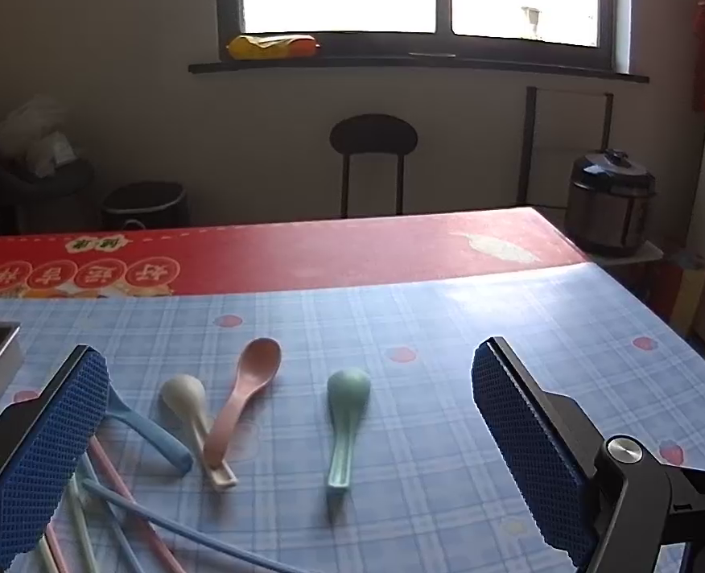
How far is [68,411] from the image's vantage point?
0.09 metres

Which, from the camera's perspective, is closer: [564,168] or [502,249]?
[502,249]

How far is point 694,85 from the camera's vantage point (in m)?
1.47

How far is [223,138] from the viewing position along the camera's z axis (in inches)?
51.88

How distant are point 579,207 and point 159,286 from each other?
3.862 feet

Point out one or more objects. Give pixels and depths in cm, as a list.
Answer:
- pink spoon [246,395]: 37.9 cm
- cooker [612,202]: 122.1 cm

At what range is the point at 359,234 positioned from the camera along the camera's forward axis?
70.4 centimetres

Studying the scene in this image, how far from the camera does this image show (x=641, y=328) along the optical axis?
48.8 centimetres

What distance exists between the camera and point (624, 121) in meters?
1.52

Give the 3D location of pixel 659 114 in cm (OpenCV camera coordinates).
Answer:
(117.7, -58.5, 152.7)

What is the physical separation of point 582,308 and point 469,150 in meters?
1.05

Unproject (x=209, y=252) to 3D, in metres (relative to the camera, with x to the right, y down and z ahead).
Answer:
(-0.191, -0.044, 0.648)

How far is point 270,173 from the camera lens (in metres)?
1.39

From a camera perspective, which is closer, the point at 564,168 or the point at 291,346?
the point at 291,346

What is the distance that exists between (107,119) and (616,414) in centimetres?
137.6

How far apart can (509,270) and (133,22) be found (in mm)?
1169

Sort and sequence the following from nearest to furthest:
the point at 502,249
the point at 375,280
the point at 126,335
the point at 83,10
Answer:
1. the point at 126,335
2. the point at 375,280
3. the point at 502,249
4. the point at 83,10

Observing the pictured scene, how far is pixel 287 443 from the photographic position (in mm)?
364
